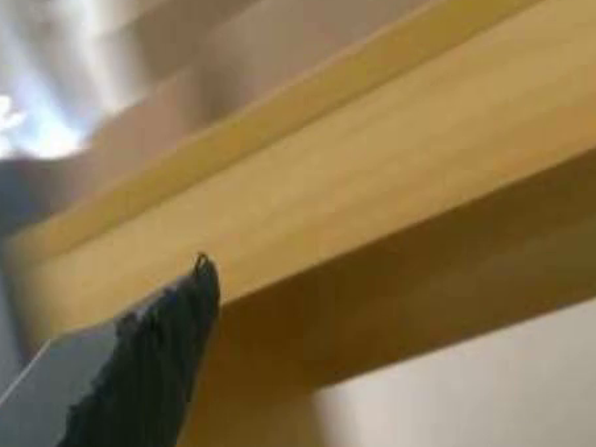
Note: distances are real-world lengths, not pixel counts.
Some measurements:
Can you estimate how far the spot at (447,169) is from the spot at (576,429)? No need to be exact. Straight line: 76 cm.
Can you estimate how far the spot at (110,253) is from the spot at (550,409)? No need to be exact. Straight line: 77 cm.
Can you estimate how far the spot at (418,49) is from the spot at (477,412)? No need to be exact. Straight line: 79 cm.
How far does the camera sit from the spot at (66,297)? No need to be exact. Somewhere near 56 cm.
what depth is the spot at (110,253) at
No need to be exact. Estimated at 54 cm.
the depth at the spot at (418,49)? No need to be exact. About 40 cm.
